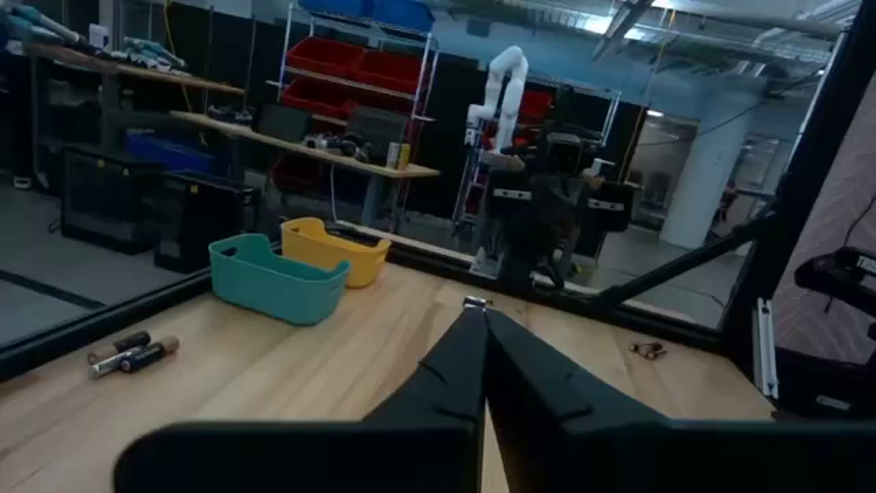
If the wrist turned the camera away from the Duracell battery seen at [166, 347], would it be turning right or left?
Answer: Right.
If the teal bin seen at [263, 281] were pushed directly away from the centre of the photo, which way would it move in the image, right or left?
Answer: Left.
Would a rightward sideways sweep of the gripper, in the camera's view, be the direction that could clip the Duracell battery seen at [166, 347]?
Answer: No.
